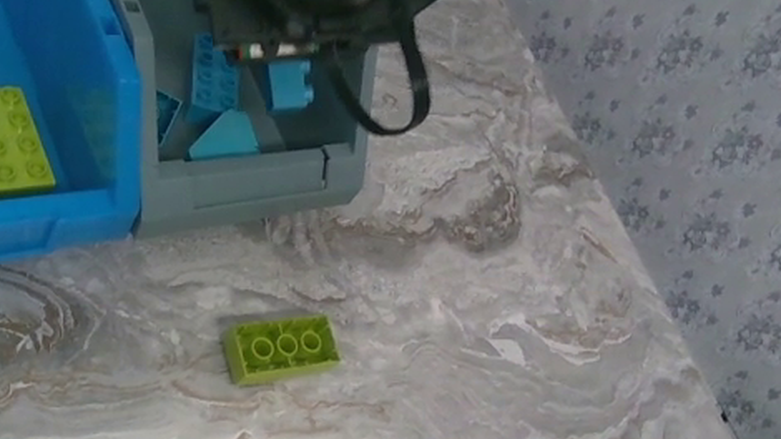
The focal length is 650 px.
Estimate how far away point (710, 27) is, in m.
0.629
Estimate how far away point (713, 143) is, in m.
0.647
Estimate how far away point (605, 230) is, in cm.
63.6
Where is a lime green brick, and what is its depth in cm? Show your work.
Pixel: (270, 351)
Endpoints: (227, 357), (334, 342)
Size in the image = sqrt((334 - 227)**2 + (357 - 342)**2) = 108 px
Actual size ~ 6.7 cm
Depth = focal length * actual size / size in the image = 650 * 6.7 / 108 = 40.3 cm
